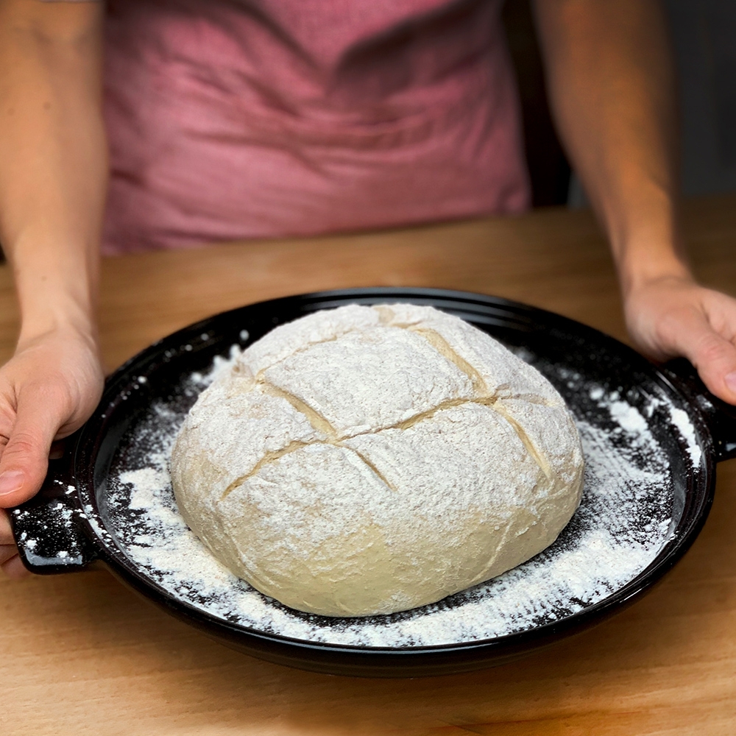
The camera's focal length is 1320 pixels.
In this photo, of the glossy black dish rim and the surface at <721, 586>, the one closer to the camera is the glossy black dish rim.
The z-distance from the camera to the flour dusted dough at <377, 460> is 662 millimeters.
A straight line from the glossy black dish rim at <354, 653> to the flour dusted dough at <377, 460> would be 108 millimeters long.
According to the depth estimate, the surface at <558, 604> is 660 millimeters from the camera.
